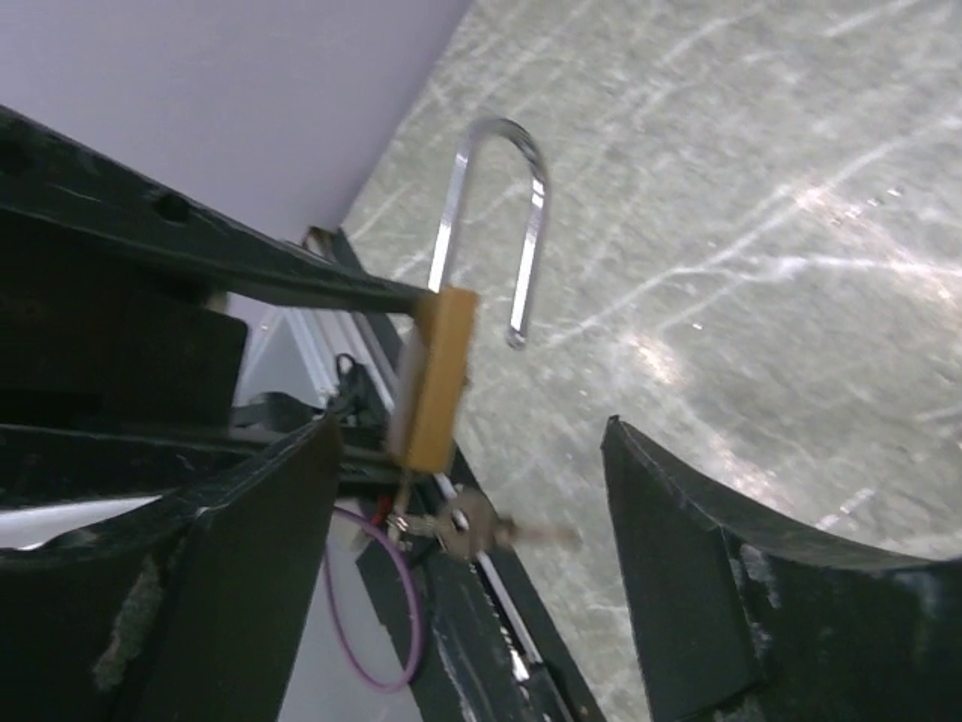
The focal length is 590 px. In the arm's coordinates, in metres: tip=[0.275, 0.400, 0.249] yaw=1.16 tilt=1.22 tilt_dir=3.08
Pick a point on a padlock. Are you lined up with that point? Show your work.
Padlock: at (432, 367)
Where the gripper would land if lowered straight down: (470, 431)
Error right in the image ≈ 0.000 m
Error up in the image ≈ 0.014 m
Image right, in the arm's axes = (cos(yaw), sin(yaw)) = (cos(1.16), sin(1.16)) = (0.399, 0.917)
Image up, in the arm's axes = (-sin(yaw), cos(yaw)) = (-0.917, 0.399)
Move = error right × image right + error up × image up = 0.000 × (0.399, 0.917) + 0.014 × (-0.917, 0.399) = (-0.013, 0.006) m
New position = tip + move = (0.275, 0.400) + (-0.013, 0.006) = (0.262, 0.406) m
Distance to move = √((-0.013)² + 0.006²) = 0.014 m
Lined up (within 0.02 m)? 0.014 < 0.02, so yes
